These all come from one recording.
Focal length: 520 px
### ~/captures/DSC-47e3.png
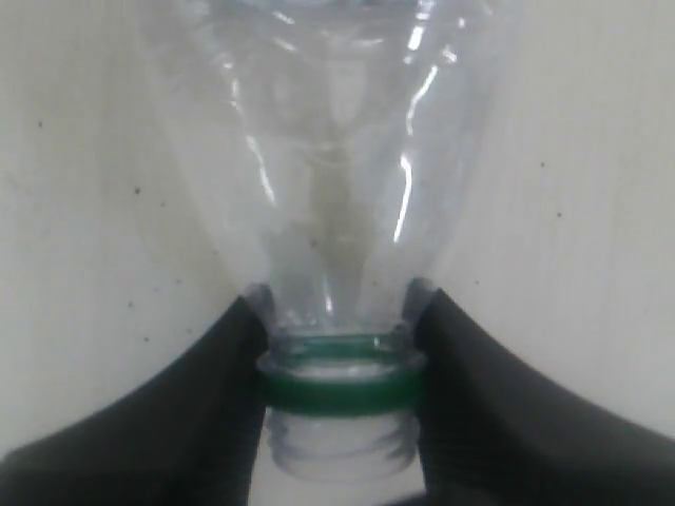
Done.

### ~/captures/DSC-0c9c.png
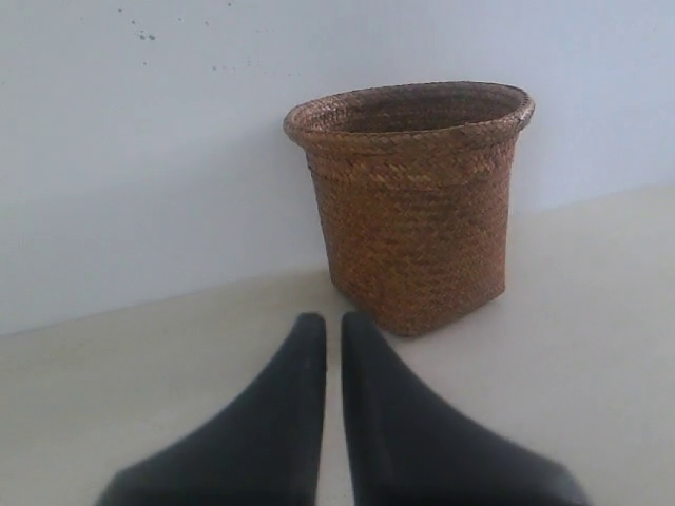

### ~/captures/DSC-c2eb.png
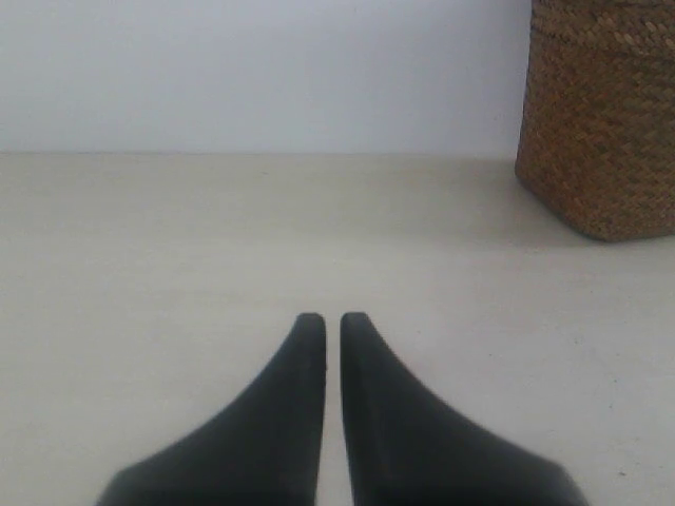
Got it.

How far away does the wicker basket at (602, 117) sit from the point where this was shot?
43.2 centimetres.
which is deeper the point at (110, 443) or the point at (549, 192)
The point at (549, 192).
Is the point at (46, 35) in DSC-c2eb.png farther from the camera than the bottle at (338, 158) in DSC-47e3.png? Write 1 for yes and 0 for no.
1
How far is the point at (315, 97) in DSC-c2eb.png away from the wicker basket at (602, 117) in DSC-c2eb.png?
32.1 centimetres.
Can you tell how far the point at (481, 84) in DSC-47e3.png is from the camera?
12.9 centimetres.
